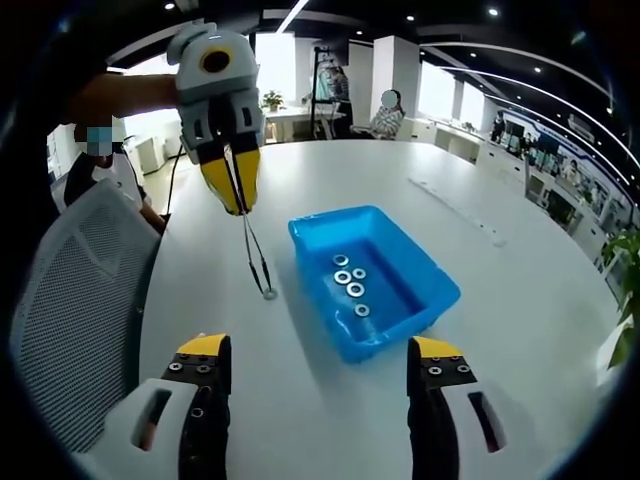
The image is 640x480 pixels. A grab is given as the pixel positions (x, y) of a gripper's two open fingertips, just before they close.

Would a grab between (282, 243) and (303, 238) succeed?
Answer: No

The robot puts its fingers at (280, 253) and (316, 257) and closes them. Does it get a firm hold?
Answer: Yes

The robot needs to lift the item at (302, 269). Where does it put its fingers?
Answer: [[303, 294], [329, 286]]

